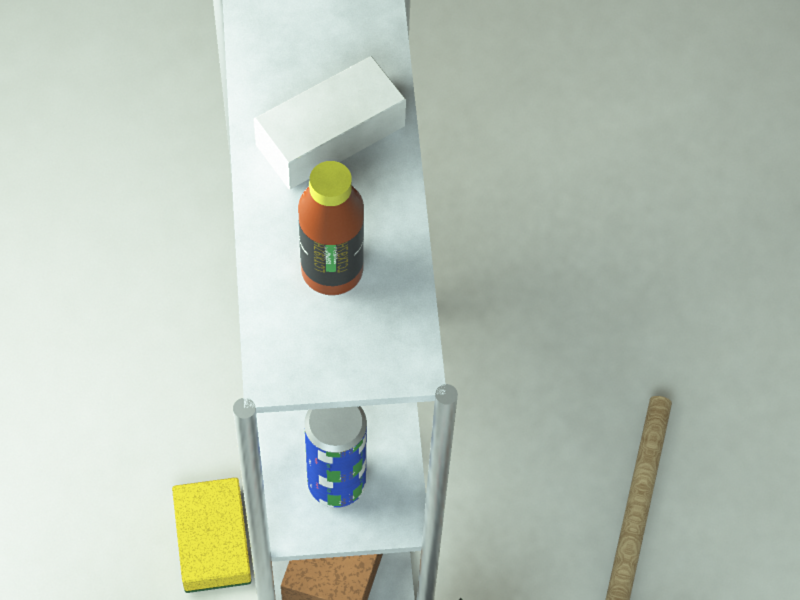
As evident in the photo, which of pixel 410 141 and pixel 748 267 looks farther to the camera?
pixel 748 267

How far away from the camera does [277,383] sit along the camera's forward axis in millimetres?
1450

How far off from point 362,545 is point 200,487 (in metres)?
0.384

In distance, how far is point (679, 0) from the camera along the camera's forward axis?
2.426m

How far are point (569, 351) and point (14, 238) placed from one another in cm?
65.3

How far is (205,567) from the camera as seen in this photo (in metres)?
2.027

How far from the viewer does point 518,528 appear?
82.41 inches

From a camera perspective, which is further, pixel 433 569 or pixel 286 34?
pixel 433 569

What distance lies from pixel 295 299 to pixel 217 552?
62.3cm

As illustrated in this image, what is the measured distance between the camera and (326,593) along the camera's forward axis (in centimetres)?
198.5

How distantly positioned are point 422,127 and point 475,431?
40.2cm

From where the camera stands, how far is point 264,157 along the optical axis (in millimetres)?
1542

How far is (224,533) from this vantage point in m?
2.045

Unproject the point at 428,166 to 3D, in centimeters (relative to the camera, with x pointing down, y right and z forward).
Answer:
(-15.8, 3.4, 230.4)

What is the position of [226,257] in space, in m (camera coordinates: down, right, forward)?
(-0.049, -0.200, 2.241)

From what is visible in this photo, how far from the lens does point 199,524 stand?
2049mm

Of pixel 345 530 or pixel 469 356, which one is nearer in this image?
pixel 345 530

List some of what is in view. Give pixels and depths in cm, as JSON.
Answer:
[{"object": "bottle", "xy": [331, 230], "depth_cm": 140.1}, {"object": "can", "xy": [336, 454], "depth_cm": 163.5}]
